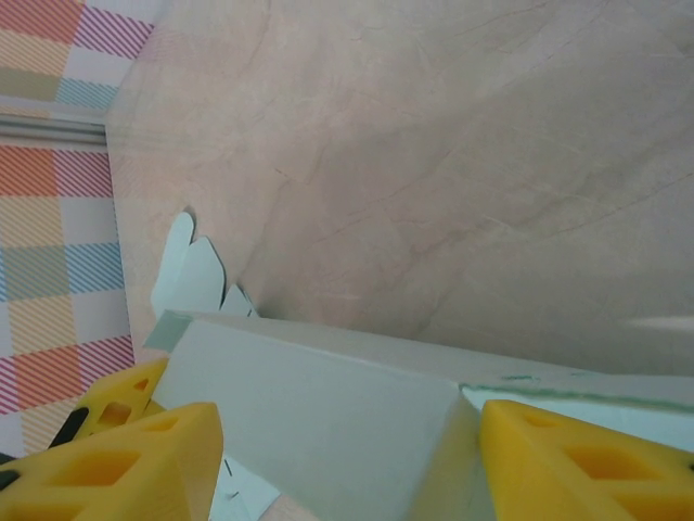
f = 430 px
Input: Depth estimate for the point at (x=183, y=100), please.
Output: 488 millimetres.
Input: Is the point at (x=642, y=18) nearer the camera than the point at (x=455, y=48), or is it the reverse?
Output: The point at (x=642, y=18).
Input: Camera-to-point at (x=645, y=180) range?
Output: 167 millimetres.
Input: What is the depth value of the point at (x=566, y=252)?
Output: 191 millimetres.
Input: Given the point at (x=175, y=131) and the point at (x=93, y=271), return the one closer to the camera.
Output: The point at (x=175, y=131).
